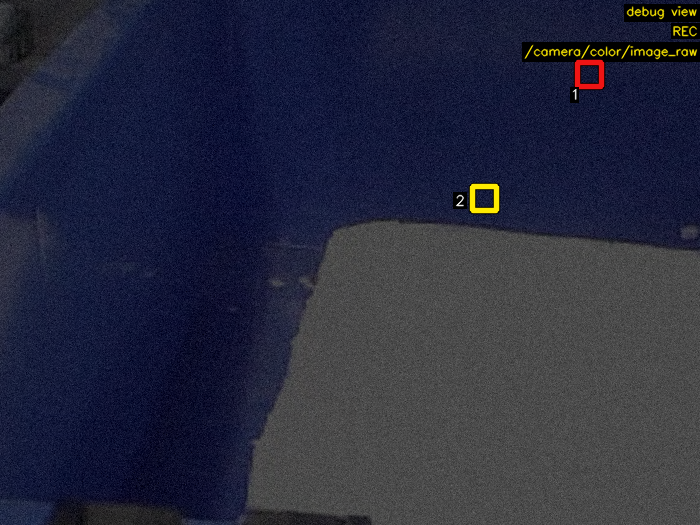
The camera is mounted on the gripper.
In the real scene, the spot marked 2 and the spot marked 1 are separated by 76mm, point to point.
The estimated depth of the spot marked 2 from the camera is 621mm.
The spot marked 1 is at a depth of 596mm.
